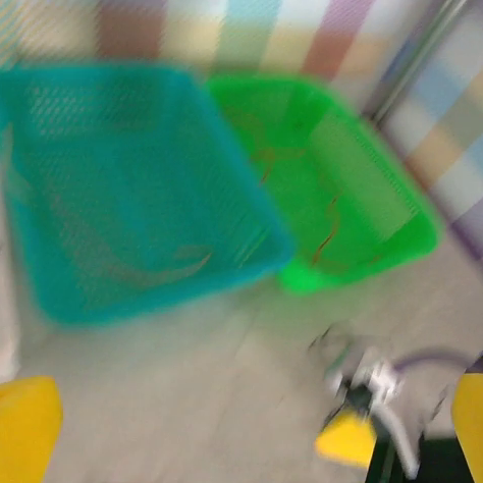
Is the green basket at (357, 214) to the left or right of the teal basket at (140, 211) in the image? right
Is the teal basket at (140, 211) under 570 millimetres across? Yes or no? yes
